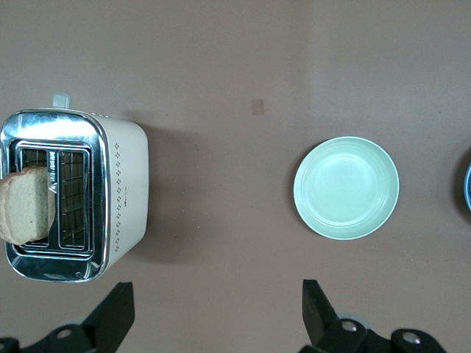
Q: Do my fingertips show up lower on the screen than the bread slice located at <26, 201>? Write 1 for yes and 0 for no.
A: 1
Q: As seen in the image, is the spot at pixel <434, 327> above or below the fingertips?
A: below
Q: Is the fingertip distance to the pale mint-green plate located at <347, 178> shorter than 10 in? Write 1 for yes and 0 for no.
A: 0
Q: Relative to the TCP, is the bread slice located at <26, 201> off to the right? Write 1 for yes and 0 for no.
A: 0
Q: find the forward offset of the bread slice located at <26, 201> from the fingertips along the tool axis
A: ~22.0 cm
